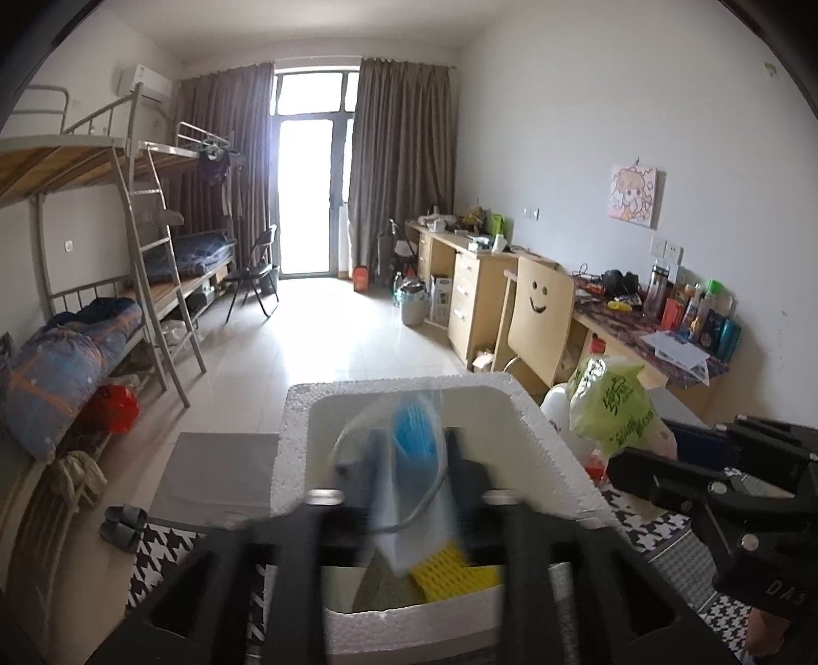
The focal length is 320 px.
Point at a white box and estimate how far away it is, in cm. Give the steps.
Location: (441, 285)
Opposite edges: (438, 324), (443, 277)
Size in pixels = √((443 - 438)² + (324 - 277)²) = 47 px
Actual size ≈ 36.2 cm
Distance = focal length · actual size / size in pixels = 320 · 36.2 / 47 = 246.5 cm
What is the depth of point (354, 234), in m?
3.164
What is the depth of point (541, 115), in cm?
152.4
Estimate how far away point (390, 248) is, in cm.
291.7
